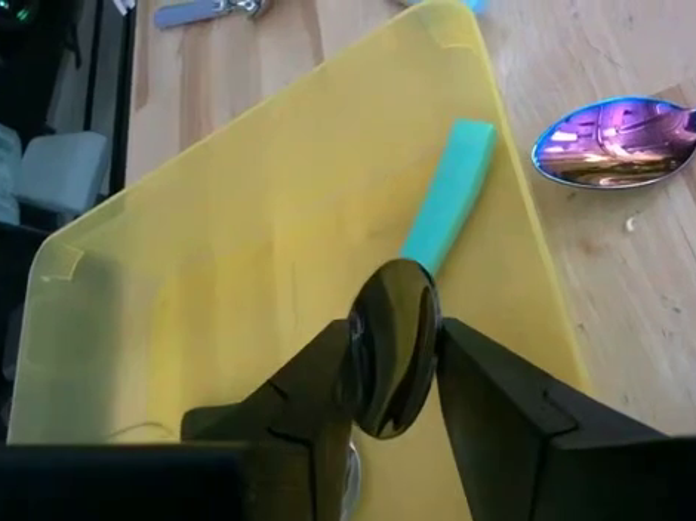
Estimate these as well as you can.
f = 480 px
Q: To close the horizontal gap between the iridescent spoon at pixel column 624, row 141 and the gripper by moving only the gripper, should it be shifted left or right?
A: right
Q: Which half of the picture would contain the part of the yellow bin at pixel column 197, row 279, left or right, after a flip that keeps the top and bottom edges where they are?
A: right
